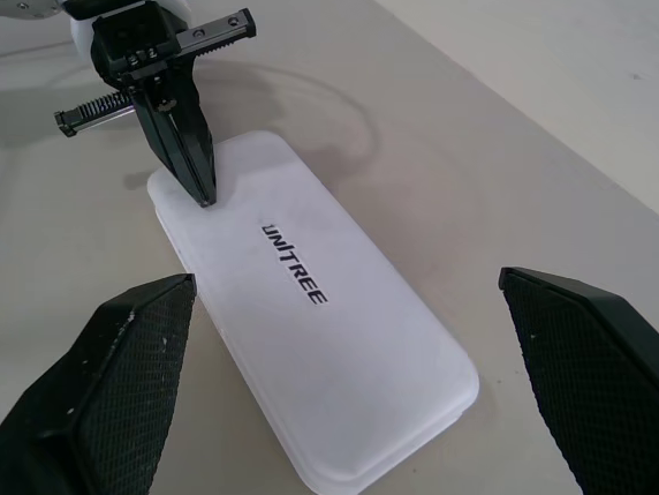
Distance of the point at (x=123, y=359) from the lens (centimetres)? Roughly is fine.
7
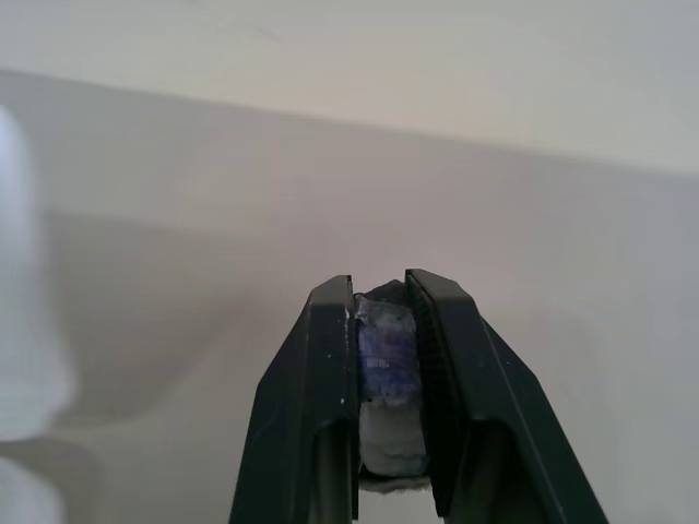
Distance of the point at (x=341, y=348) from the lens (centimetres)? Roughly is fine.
6
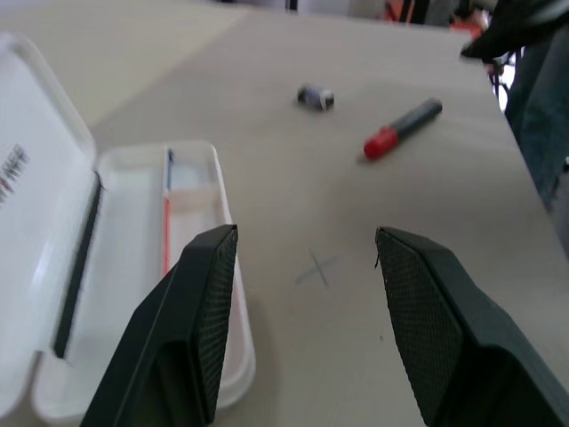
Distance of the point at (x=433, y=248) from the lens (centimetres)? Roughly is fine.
8
